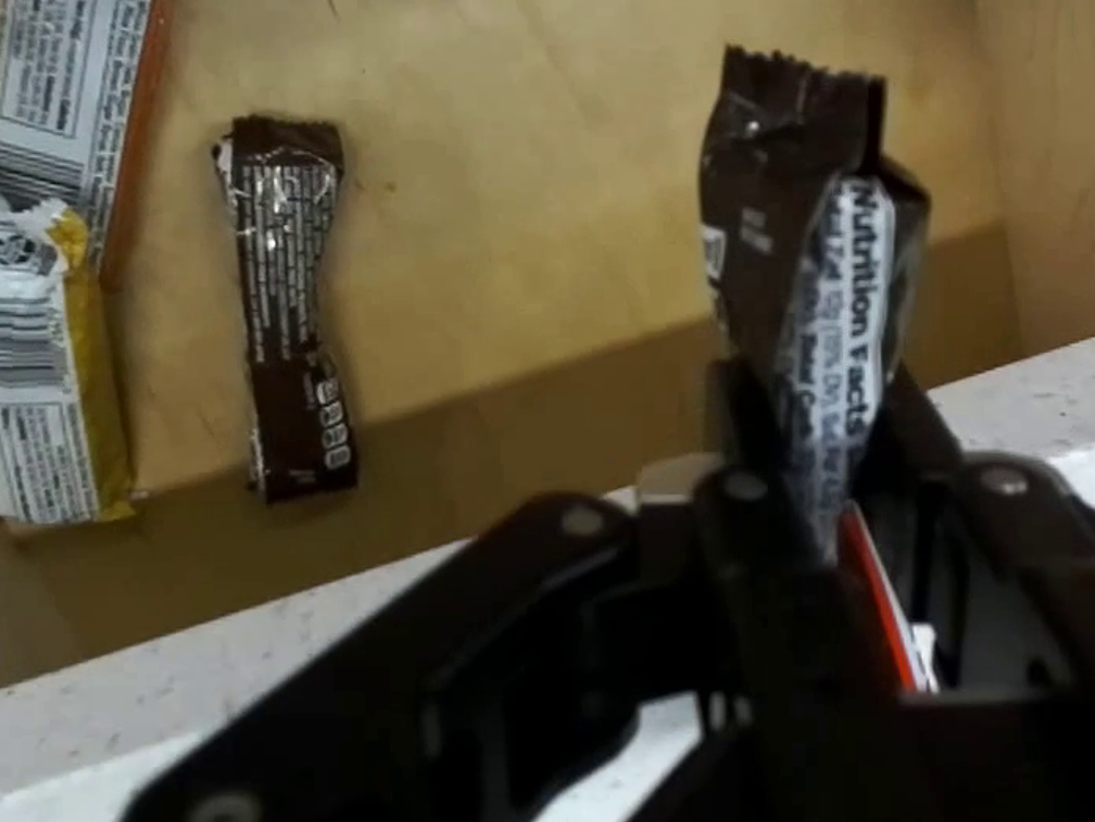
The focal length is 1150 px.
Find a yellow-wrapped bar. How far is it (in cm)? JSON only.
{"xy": [29, 389], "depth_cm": 31.2}
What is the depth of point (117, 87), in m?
0.300
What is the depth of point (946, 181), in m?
0.369
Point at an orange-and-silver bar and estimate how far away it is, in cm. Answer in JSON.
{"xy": [70, 51], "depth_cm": 29.5}
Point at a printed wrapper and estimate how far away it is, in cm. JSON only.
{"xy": [795, 208], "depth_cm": 13.7}
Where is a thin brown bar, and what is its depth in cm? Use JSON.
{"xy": [291, 312], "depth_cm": 32.7}
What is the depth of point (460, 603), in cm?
10.7
